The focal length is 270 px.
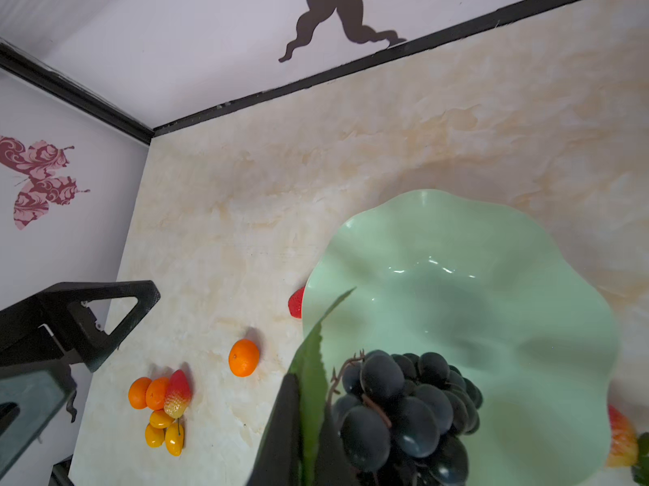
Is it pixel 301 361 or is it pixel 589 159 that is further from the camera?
pixel 589 159

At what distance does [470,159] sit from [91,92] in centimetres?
76.0

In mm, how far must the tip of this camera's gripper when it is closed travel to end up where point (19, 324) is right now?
197

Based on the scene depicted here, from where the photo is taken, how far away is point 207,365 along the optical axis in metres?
0.412

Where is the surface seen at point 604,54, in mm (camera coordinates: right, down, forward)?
(256, -163, 268)

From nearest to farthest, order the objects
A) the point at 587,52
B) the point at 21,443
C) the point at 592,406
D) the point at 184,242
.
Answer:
1. the point at 21,443
2. the point at 592,406
3. the point at 587,52
4. the point at 184,242

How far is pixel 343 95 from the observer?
1.296 ft

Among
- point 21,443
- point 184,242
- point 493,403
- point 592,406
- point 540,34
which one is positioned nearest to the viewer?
point 21,443

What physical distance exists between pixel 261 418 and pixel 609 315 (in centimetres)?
34.9

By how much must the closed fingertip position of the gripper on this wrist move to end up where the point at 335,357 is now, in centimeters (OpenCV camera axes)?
(1.9, 6.3, 19.2)

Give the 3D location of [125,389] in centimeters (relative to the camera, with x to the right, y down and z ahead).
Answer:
(-37.4, 25.7, 49.2)

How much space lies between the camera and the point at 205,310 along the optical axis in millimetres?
438

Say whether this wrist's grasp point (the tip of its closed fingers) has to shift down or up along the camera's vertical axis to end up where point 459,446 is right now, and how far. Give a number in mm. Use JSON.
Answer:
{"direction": "down", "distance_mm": 31}

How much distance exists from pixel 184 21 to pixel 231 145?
0.184m

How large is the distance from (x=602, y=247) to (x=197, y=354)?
49.3cm

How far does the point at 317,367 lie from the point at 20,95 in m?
0.776

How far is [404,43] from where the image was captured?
386 mm

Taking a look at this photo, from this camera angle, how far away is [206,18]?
0.384 metres

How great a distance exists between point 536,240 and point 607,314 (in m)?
0.055

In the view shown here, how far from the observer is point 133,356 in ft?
1.642

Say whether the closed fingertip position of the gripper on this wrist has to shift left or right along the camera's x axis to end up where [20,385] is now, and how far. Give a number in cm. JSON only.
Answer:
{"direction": "left", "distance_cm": 10.4}

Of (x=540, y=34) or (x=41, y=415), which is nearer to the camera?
(x=41, y=415)

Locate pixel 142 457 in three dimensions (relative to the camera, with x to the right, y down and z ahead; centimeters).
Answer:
(-30.1, 33.0, 43.8)

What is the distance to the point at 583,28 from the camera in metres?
0.280

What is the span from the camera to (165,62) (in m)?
0.467

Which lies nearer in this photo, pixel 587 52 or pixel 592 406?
pixel 592 406

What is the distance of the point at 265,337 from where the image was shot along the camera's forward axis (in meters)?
0.375
